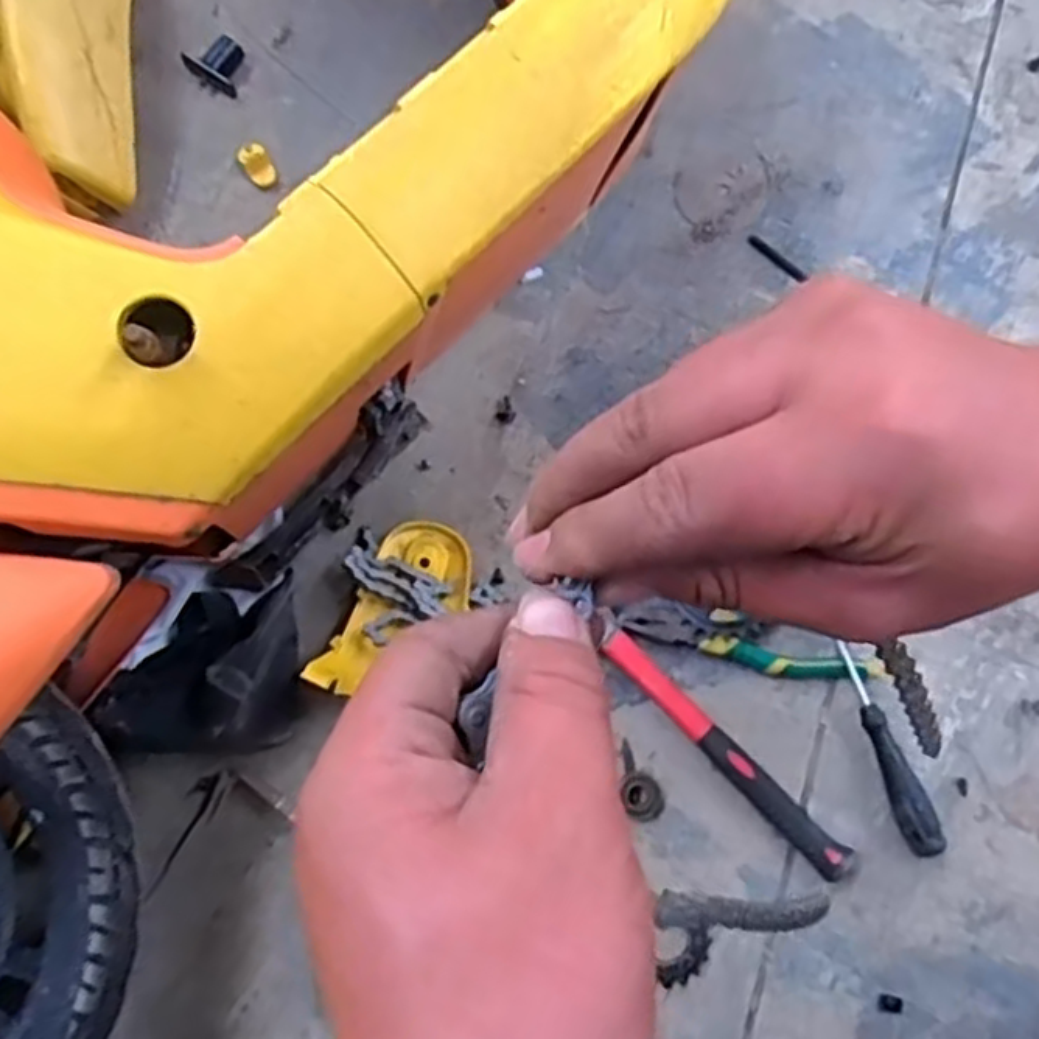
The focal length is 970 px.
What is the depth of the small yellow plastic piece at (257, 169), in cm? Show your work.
Opposite edges: (244, 145), (272, 188)
Actual span ≈ 4.7 cm
Span in the image = sqrt((272 - 244)^2 + (188 - 145)^2) = 51 px
Distance from the camera = focal length * actual span / span in the image = 970 * 4.7 / 51 = 89.4 cm
